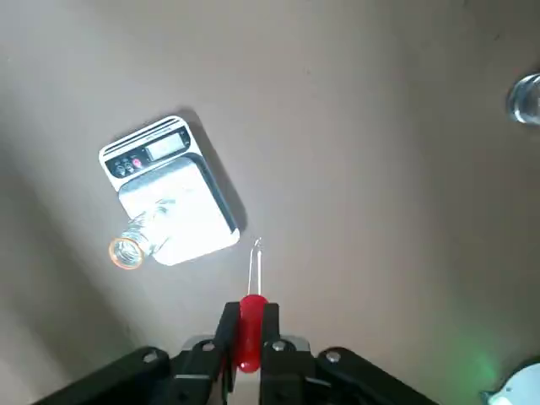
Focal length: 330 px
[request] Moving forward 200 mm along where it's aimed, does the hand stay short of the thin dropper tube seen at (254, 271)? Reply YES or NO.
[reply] YES.
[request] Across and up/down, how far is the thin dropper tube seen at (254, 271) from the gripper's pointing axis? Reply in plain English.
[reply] It's 20 mm to the left and 98 mm down in the gripper's frame.
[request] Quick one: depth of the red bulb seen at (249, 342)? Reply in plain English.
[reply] 127 mm.
